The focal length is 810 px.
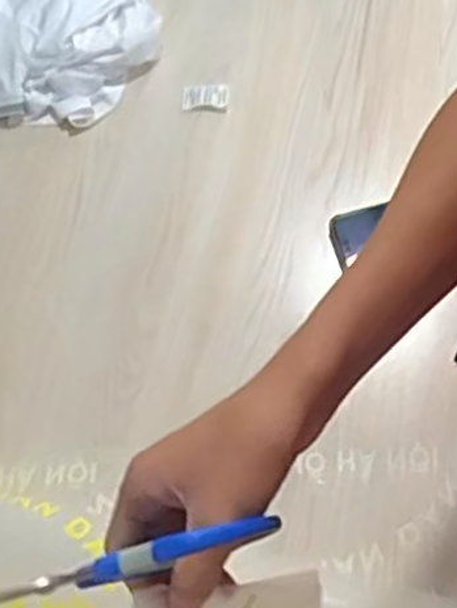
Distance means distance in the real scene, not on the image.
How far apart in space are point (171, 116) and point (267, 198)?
0.146 m

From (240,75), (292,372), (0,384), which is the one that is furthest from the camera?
(240,75)

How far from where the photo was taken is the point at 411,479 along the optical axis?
688 mm

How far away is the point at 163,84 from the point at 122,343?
12.04 inches

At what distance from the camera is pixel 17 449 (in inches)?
29.44

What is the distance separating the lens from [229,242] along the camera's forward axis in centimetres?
85.1

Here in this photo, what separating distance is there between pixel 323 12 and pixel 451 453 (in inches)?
21.04

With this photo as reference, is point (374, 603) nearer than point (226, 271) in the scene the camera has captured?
Yes

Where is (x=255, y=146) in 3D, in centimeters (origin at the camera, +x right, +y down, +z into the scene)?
(2.9, -17.5, 89.1)

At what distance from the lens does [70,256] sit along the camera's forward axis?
858 millimetres

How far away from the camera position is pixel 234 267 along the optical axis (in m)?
0.840

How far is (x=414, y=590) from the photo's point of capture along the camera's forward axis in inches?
25.08

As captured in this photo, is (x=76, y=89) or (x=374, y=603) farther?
(x=76, y=89)

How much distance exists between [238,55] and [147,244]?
9.87 inches

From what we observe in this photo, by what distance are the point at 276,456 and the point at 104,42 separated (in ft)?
2.116

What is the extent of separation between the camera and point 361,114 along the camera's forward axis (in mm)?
889

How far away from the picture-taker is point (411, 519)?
67.2cm

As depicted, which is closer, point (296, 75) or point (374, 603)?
point (374, 603)

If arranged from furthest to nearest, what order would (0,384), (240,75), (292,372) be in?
(240,75), (0,384), (292,372)

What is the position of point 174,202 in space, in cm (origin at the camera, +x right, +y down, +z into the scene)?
(-5.8, -10.9, 87.7)

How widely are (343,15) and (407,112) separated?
148 mm

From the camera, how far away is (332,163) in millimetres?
876

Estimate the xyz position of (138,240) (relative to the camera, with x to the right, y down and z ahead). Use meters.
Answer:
(-0.094, -0.067, 0.866)
